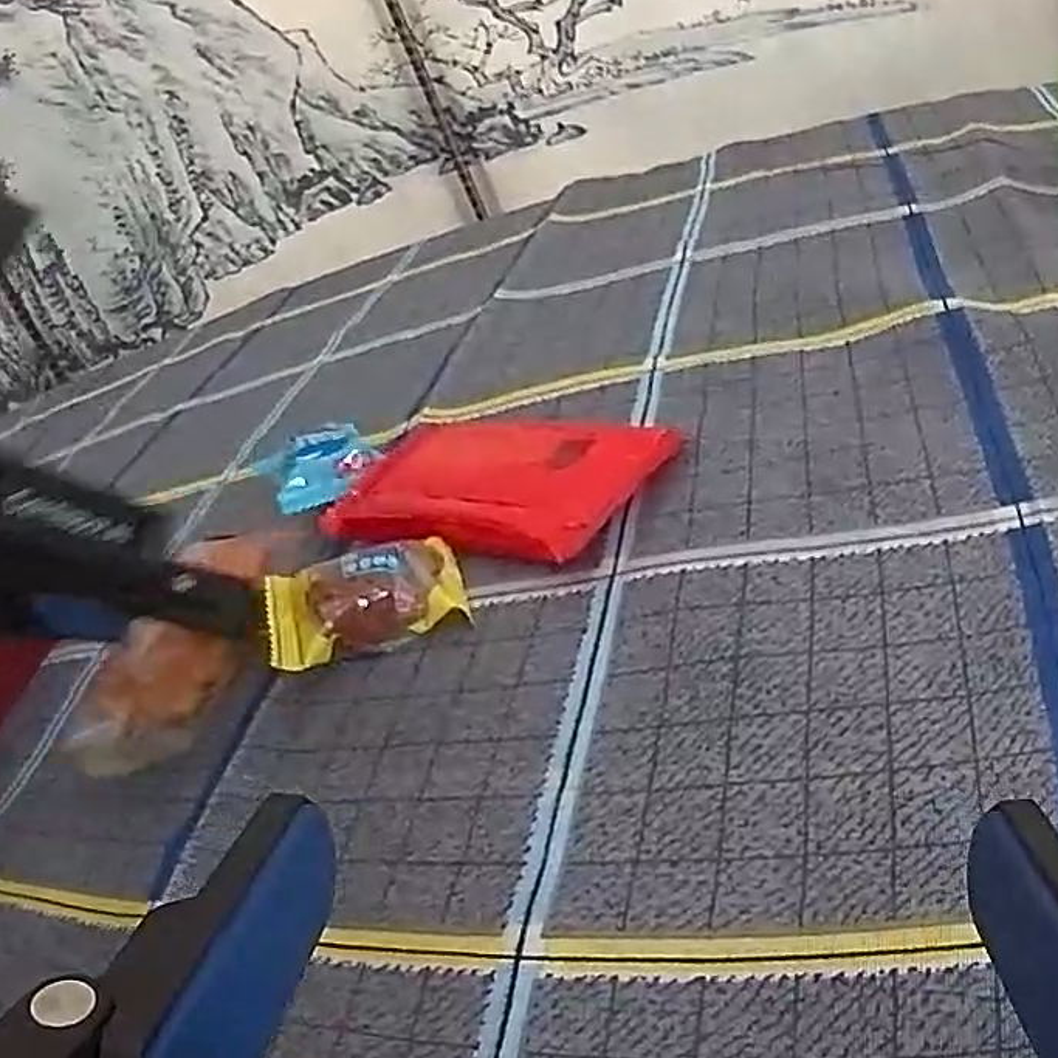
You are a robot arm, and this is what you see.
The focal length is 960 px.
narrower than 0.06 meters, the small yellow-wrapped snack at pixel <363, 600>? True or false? true
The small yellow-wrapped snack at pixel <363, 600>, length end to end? 0.056 meters
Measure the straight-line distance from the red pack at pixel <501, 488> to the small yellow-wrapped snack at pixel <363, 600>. 0.055 meters
